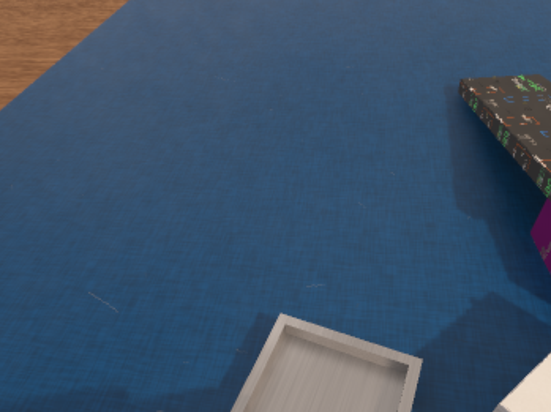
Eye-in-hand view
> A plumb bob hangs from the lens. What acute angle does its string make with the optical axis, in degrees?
approx. 48 degrees
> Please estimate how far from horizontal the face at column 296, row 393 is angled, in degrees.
approx. 0 degrees
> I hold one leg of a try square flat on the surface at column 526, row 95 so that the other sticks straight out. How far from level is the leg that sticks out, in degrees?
approx. 80 degrees
